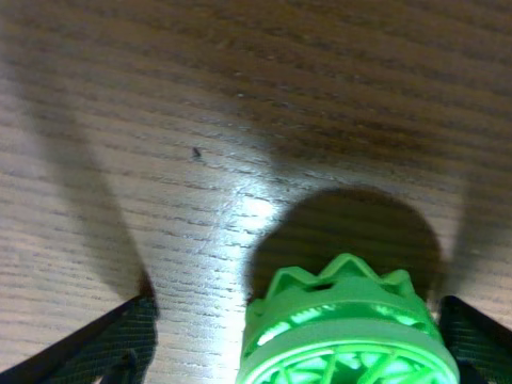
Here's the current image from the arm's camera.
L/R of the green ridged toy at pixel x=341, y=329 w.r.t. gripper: right
